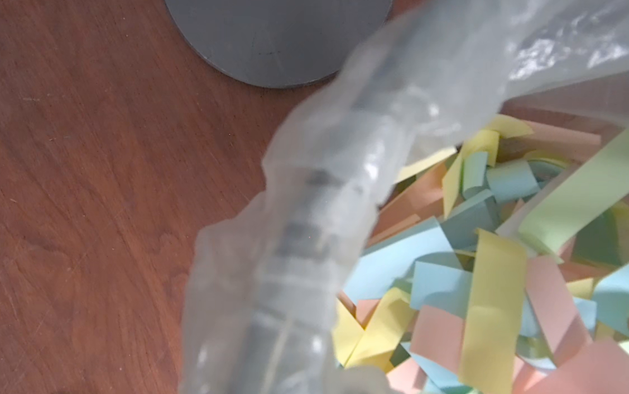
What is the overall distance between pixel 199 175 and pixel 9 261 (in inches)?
6.23

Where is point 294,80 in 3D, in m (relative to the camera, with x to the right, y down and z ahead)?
(-0.017, -0.087, 0.299)

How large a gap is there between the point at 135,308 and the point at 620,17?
0.316 meters

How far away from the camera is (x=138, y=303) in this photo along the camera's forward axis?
0.956 feet

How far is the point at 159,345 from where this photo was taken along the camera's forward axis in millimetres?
293

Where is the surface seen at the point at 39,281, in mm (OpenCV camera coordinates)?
(-214, 61, 283)

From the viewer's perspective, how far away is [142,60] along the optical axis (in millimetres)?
292

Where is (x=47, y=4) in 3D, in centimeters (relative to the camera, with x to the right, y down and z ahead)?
(-21.3, -14.4, 28.4)

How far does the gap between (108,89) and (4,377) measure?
0.731 feet

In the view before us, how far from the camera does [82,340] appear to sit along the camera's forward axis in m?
0.287

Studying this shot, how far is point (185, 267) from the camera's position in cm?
29.5

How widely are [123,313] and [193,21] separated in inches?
8.77

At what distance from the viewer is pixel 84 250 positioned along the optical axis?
28.7 cm

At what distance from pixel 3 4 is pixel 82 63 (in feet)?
0.246

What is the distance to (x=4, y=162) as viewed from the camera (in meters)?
0.281

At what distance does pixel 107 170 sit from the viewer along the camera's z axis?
0.289 m

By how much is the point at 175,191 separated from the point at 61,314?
0.124 meters

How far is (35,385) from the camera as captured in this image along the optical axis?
0.283 meters
